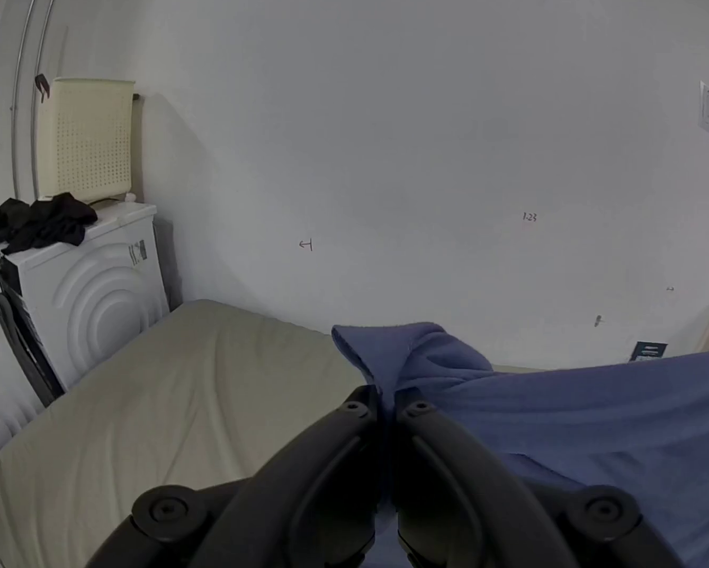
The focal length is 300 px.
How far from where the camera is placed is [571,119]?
1.861 feet

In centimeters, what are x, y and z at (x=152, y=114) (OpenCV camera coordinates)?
(-84.6, -65.6, 92.1)

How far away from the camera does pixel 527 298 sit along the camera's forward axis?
807mm

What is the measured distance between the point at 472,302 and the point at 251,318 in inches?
28.65

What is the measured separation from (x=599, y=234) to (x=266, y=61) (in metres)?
1.130

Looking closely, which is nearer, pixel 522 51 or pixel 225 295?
pixel 522 51

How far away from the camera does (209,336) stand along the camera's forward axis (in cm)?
88.1

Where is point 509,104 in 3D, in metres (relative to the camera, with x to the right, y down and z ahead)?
(0.392, -0.459, 0.608)

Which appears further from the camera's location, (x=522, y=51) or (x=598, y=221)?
(x=598, y=221)

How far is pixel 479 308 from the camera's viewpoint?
865 mm

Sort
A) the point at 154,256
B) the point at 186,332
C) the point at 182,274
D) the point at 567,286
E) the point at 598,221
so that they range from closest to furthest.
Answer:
the point at 598,221
the point at 567,286
the point at 186,332
the point at 154,256
the point at 182,274

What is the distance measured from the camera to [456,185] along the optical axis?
2.434 ft

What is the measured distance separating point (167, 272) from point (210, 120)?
707 millimetres

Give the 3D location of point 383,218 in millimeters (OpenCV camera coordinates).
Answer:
(82, -186, 839)

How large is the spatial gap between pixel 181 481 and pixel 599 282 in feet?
3.882

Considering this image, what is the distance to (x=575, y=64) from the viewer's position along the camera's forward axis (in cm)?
49.5

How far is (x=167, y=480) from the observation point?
0.449 meters

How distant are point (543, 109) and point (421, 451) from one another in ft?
2.785

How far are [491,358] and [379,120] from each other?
32.41 inches

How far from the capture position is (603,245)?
2.195 ft

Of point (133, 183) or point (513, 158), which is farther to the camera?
point (133, 183)

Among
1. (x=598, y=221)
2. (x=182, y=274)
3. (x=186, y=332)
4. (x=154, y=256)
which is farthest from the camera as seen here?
(x=182, y=274)

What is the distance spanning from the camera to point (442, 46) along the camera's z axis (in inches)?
23.37
